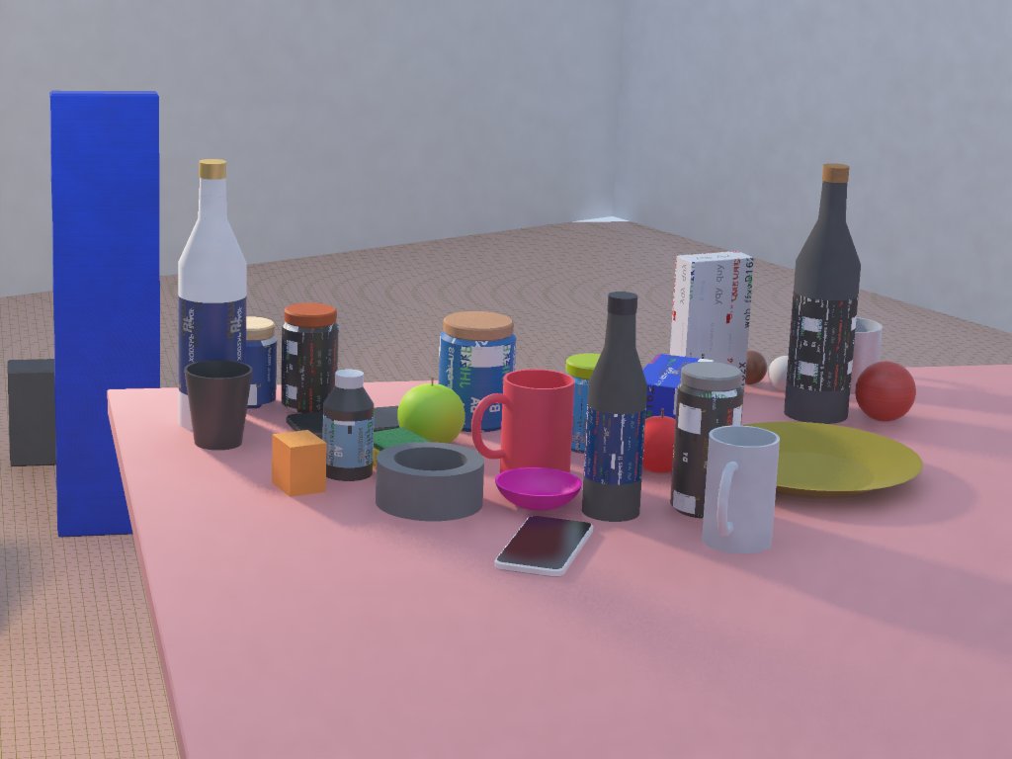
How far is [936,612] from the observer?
2086 mm

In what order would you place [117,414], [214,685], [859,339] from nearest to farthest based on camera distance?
[214,685]
[117,414]
[859,339]

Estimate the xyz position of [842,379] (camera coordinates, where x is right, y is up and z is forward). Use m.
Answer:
(0.395, 0.001, 2.632)

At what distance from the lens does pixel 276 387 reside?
2.62 meters

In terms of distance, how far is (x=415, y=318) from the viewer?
19.918 feet

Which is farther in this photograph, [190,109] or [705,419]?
[190,109]

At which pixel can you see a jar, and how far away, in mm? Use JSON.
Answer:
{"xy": [476, 361], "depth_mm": 2525}

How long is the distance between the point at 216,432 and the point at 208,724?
69.5cm

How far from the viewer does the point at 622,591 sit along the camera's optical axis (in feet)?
6.90

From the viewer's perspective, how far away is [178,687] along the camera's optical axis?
1.86m

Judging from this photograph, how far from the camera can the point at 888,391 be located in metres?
2.62

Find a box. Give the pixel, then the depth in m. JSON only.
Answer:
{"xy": [713, 307], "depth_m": 2.674}

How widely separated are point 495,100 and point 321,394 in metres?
4.51

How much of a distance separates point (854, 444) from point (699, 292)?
10.87 inches

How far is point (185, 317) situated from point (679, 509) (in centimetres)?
60.0

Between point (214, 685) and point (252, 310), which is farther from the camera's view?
point (252, 310)

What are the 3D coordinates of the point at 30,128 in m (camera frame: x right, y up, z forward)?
(-1.283, 0.675, 6.041)

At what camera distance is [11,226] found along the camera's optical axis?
6078 millimetres

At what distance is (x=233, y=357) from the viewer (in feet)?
8.21
